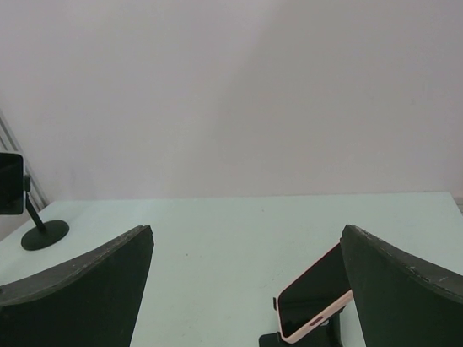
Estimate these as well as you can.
- In the camera image, with column numbers increasing leftward, does the phone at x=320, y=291 have a smaller or larger column number than the gripper?
- Smaller
- To tow the phone further from the centre of the photo, which side of it should the rope be tied to, left or right?
- Right
